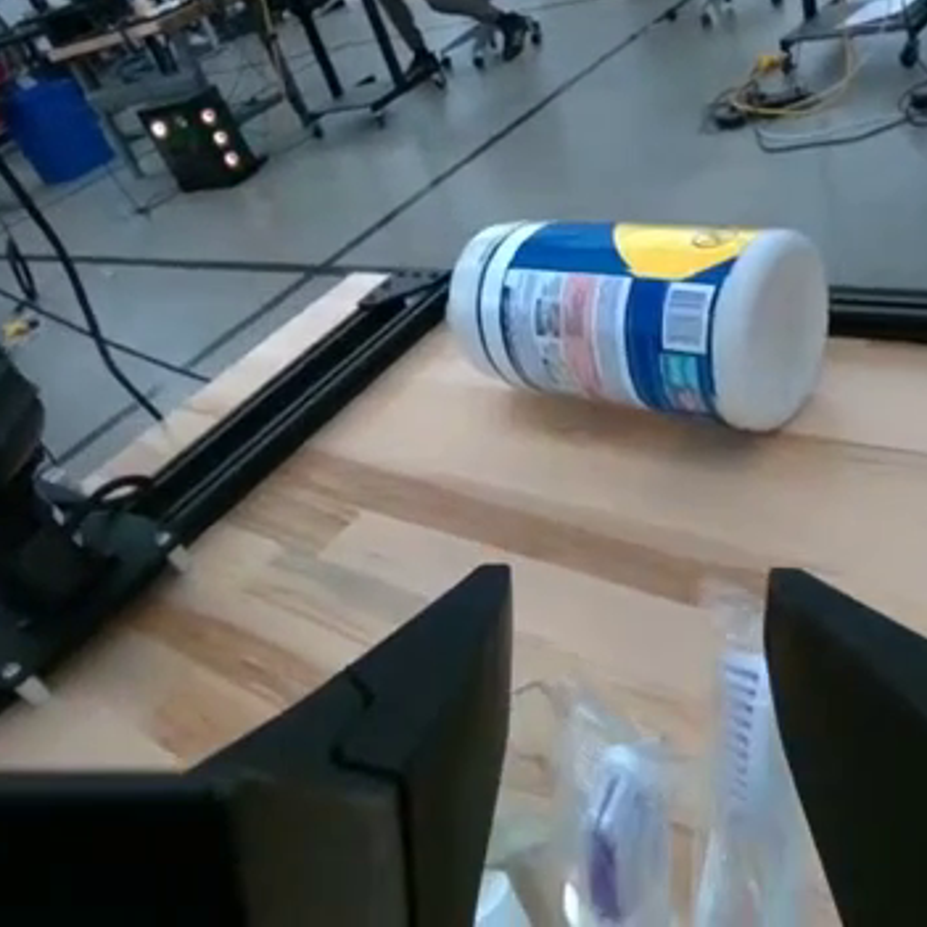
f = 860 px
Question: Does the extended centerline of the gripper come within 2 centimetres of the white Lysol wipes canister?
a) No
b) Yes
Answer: a

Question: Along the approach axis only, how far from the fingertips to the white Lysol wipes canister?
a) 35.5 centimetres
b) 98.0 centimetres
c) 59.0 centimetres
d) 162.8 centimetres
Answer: a

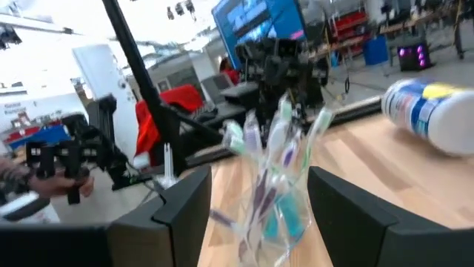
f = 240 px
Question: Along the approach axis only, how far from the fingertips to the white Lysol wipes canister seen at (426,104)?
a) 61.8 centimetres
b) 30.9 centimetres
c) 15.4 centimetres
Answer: b

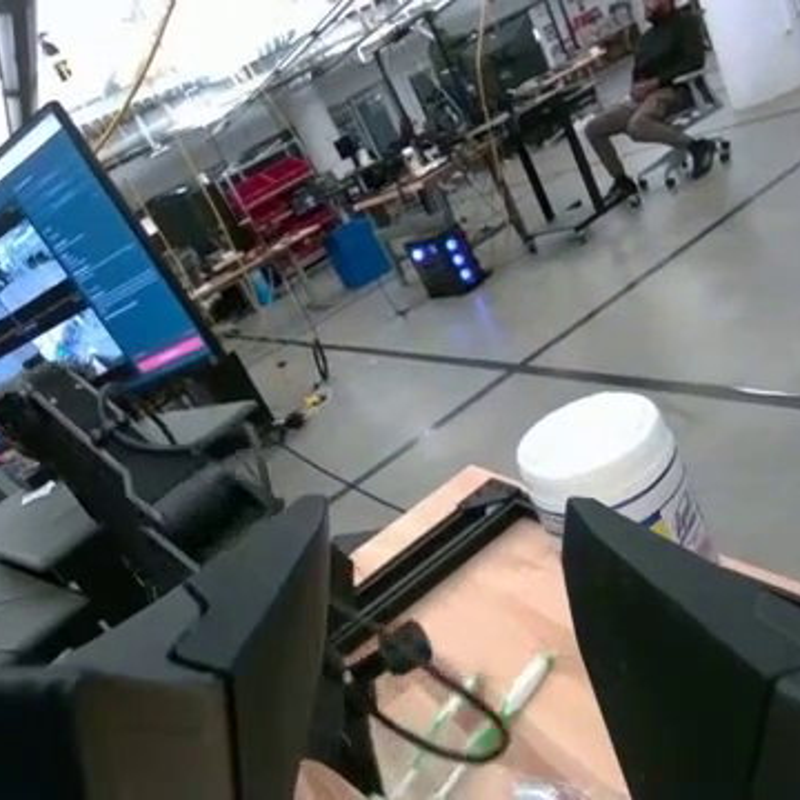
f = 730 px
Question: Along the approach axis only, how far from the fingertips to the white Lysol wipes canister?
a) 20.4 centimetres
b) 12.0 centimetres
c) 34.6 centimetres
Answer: c

